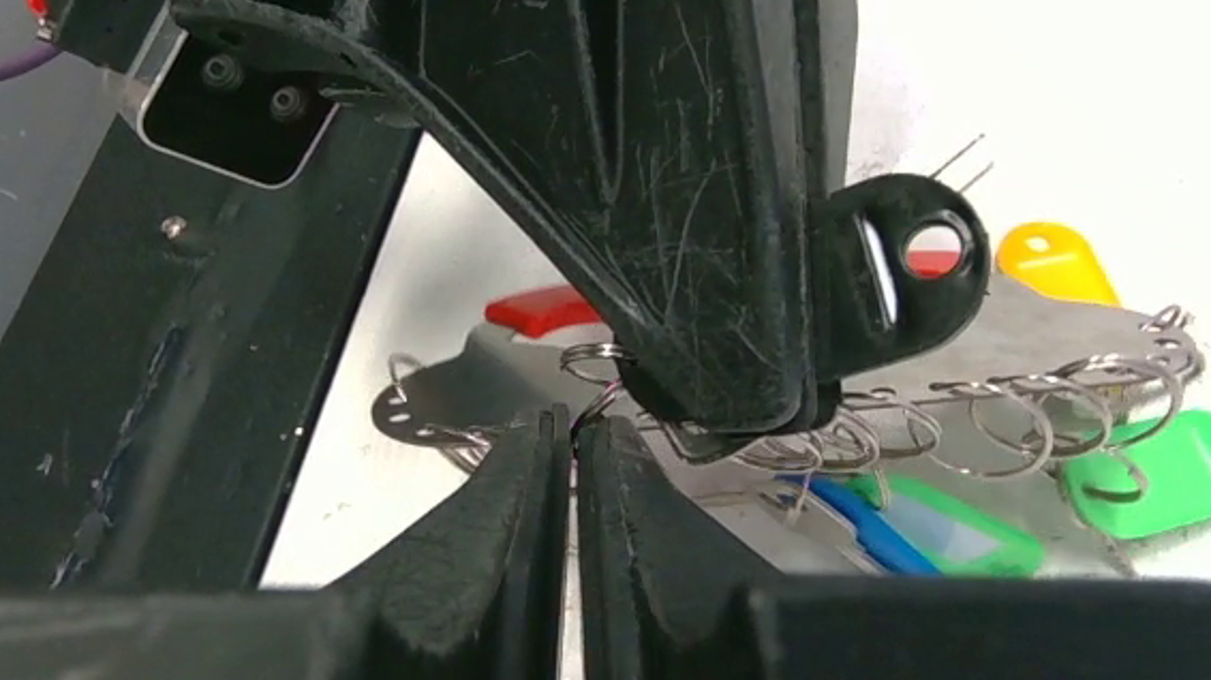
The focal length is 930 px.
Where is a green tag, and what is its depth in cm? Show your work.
Position in the image: (1199, 465)
Edge pixels: (1144, 440), (1182, 526)
Apparent span = √((1182 − 1144)² + (526 − 440)²) = 94 px
True span ≈ 1.9 cm
Distance = focal length × true span / apparent span = 930 × 1.9 / 94 = 18.8 cm
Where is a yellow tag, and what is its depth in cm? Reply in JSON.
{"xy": [1047, 255], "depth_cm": 22.7}
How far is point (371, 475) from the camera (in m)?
0.257
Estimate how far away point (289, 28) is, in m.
0.139
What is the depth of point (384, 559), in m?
0.089
